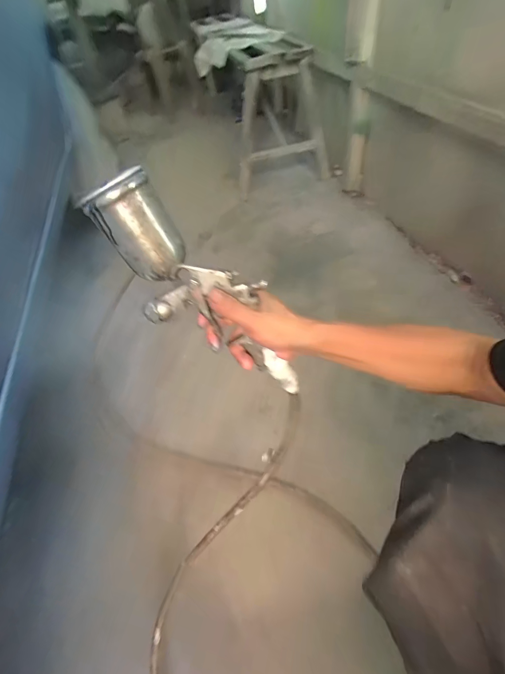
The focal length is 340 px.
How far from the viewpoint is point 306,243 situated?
1.40 m

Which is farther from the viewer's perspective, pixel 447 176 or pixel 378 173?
pixel 378 173

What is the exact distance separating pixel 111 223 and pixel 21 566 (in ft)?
2.49

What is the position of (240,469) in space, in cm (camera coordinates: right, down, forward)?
(-2.9, 31.3, 79.3)

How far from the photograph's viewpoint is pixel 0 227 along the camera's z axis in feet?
2.09

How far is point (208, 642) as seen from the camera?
1.862 ft

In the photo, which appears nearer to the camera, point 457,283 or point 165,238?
point 165,238

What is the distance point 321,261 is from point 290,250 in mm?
132

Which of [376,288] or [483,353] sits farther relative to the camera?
[376,288]

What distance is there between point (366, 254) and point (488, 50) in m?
0.70

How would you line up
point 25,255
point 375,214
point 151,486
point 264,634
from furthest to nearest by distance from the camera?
1. point 375,214
2. point 151,486
3. point 25,255
4. point 264,634

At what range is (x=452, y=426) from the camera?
68.8 cm

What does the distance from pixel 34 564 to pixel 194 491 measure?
35.8cm

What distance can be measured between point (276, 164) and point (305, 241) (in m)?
0.63

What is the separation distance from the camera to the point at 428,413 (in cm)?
71.0

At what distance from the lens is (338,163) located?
5.799 ft

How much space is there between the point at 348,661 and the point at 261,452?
39.4cm

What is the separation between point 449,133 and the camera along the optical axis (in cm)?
85.4

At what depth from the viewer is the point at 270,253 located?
1.38m

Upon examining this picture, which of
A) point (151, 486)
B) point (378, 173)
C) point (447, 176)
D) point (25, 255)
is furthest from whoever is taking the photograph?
point (378, 173)

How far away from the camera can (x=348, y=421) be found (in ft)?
2.54

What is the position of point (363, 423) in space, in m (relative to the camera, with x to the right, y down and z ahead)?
(0.253, 0.197, 0.764)

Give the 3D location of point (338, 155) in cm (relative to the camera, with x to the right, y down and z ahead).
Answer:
(43.7, -92.2, 170.9)
